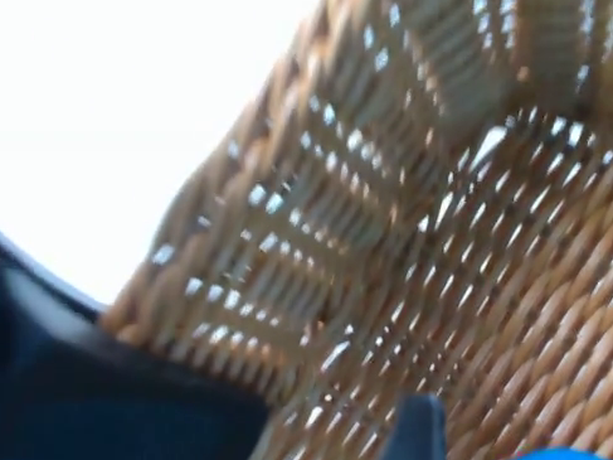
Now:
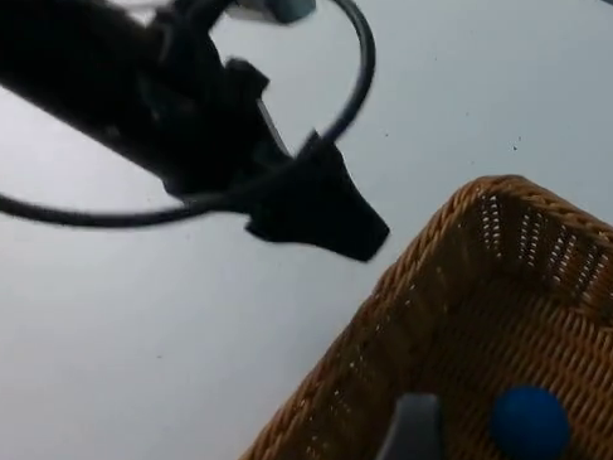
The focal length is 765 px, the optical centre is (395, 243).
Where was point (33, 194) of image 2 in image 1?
out of view
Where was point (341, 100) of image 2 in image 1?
out of view
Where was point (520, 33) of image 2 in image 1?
out of view
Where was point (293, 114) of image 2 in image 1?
out of view
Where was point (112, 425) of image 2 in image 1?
out of view
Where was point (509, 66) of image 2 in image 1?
out of view
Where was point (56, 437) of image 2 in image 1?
out of view
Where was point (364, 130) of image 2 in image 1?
out of view
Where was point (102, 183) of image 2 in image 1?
out of view
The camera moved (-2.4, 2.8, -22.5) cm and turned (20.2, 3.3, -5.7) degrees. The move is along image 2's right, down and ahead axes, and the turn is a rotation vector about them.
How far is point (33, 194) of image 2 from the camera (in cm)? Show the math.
Same point in image 1: out of view, so can't triangulate
Depth by eye ~ 57.8 cm
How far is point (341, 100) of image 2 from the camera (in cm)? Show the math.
Same point in image 1: out of view, so can't triangulate
Depth by eye ~ 62.2 cm
